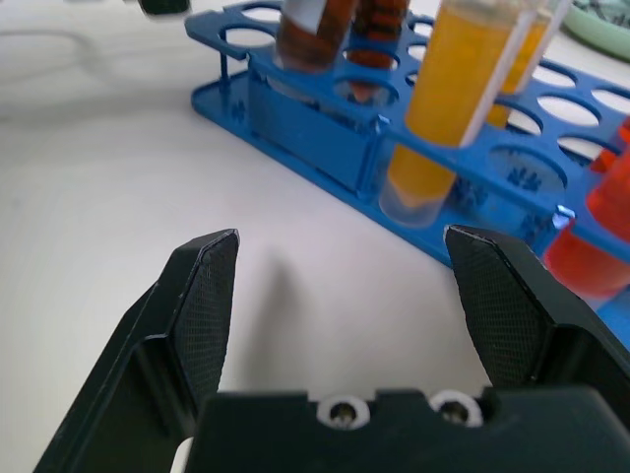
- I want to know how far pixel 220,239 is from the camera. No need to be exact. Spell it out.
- Four inches.
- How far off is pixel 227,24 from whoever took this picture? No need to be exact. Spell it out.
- Eight inches.
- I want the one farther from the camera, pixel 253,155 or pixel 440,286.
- Pixel 253,155.
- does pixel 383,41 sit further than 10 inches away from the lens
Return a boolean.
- False
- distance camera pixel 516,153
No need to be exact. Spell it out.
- Six inches.
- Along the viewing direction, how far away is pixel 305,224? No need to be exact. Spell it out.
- Six inches.
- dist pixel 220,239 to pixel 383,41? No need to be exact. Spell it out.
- Six inches.
